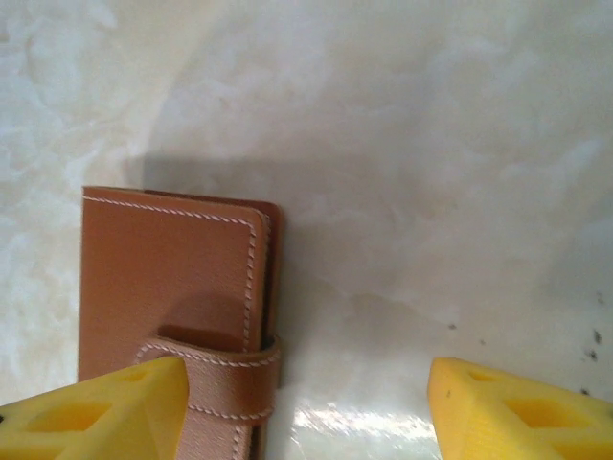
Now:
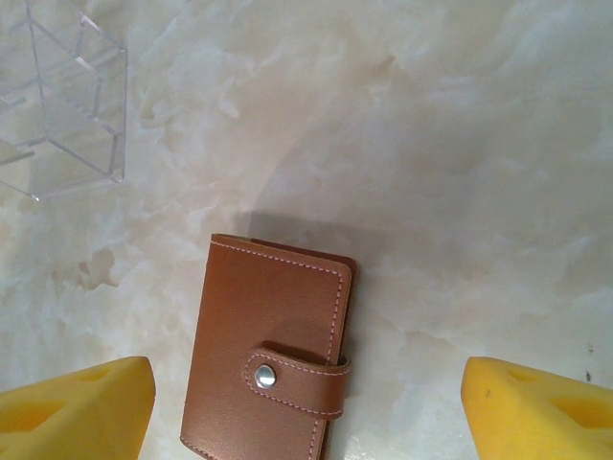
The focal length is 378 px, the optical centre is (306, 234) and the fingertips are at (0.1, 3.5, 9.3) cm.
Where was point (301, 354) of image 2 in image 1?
[209, 339]
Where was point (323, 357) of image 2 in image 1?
[239, 341]
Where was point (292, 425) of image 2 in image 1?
[207, 435]
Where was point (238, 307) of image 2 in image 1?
[125, 282]
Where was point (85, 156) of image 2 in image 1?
out of view
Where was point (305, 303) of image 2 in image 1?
[208, 270]
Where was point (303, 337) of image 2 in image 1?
[211, 316]
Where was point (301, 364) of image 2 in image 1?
[208, 355]
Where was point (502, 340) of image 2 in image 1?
[481, 298]
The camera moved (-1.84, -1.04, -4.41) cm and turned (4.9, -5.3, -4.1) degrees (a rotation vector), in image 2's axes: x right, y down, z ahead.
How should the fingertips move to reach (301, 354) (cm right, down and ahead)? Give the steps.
In image 1: (209, 339)
Lens distortion: small
Corrected for the turn = (209, 339) rotated by (-4.9, 5.3, 4.1) degrees = (235, 366)
Shift in x = 235 − 301 = -66 px
Pixels from centre = 235 − 306 = -71 px
Depth = (focal length × move right − pixels from centre × move ahead) / shift = (378 × (-1.84) − (-71) × (-4.41)) / (-66) = (-695.52 − 313.11) / (-66) = -1008.63 / (-66) = 15.3 cm
Right of the camera = (x − centre x) × depth / focal length = (301 − 306) × 15.3 / 378 = -0.2 cm
Down from the camera = (y − centre y) × depth / focal length = (354 − 234) × 15.3 / 378 = 4.9 cm
Offset = (right, down, depth) − fingertips = (-0.2, 4.9, 15.3) − (0.1, 3.5, 9.3) = (-0.3, 1.4, 6.0) cm
Between the fingers? no
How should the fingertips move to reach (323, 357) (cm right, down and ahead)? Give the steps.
In image 1: (239, 341)
Lens distortion: small
Corrected for the turn = (239, 341) rotated by (-4.9, 5.3, 4.1) degrees = (265, 371)
Shift in x = 265 − 323 = -58 px
Pixels from centre = 265 − 306 = -41 px
Depth = (focal length × move right − pixels from centre × move ahead) / shift = (378 × (-1.84) − (-41) × (-4.41)) / (-58) = (-695.52 − 180.81) / (-58) = -876.33 / (-58) = 15.1 cm
Right of the camera = (x − centre x) × depth / focal length = (323 − 306) × 15.1 / 378 = 0.7 cm
Down from the camera = (y − centre y) × depth / focal length = (357 − 234) × 15.1 / 378 = 4.9 cm
Offset = (right, down, depth) − fingertips = (0.7, 4.9, 15.1) − (0.1, 3.5, 9.3) = (0.6, 1.4, 5.8) cm
Between the fingers? no
